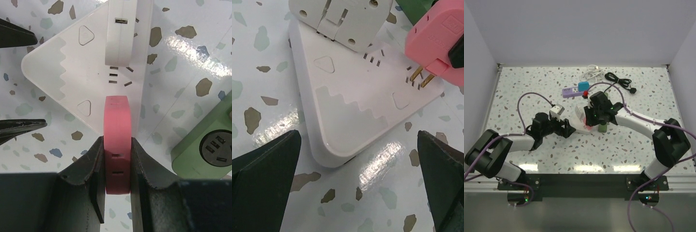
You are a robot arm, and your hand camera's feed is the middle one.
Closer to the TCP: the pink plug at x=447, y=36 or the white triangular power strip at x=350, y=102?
the white triangular power strip
